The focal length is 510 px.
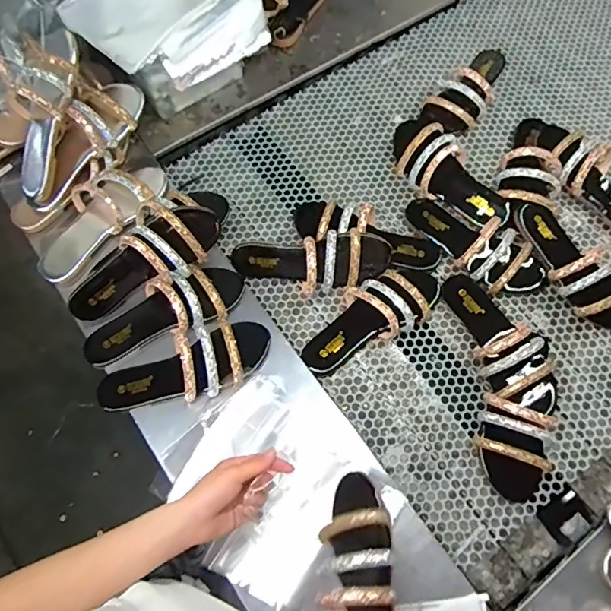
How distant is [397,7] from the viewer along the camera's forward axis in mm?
1014

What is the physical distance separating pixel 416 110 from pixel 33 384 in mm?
1339

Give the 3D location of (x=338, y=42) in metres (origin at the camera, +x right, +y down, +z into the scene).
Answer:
(0.063, -0.499, 0.960)

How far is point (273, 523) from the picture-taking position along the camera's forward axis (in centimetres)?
65.1

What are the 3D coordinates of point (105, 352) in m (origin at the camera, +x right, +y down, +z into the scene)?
(-0.293, 0.070, 0.742)

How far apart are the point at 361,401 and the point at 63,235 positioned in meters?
0.538

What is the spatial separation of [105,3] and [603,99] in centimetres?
91.6

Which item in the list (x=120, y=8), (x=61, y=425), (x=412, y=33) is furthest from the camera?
(x=61, y=425)

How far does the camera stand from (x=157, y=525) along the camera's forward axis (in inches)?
19.59

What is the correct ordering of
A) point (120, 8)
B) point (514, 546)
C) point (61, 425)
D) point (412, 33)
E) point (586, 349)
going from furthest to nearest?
point (61, 425), point (412, 33), point (120, 8), point (586, 349), point (514, 546)

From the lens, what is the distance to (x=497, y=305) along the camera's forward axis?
0.804 m

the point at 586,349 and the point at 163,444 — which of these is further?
the point at 586,349

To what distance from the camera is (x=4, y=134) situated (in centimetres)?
83.6

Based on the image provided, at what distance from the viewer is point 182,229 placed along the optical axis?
72.9 cm

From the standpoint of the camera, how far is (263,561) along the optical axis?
0.640 m

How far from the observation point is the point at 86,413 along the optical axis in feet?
4.869

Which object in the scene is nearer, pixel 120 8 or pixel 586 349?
pixel 586 349

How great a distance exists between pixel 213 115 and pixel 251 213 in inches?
7.90

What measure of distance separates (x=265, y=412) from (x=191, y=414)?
107mm

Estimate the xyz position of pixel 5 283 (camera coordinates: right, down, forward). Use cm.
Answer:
(-95.7, -6.9, 161.6)

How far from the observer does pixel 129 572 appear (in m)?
0.479

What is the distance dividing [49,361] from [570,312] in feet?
4.764

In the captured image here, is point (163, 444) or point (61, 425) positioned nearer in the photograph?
point (163, 444)
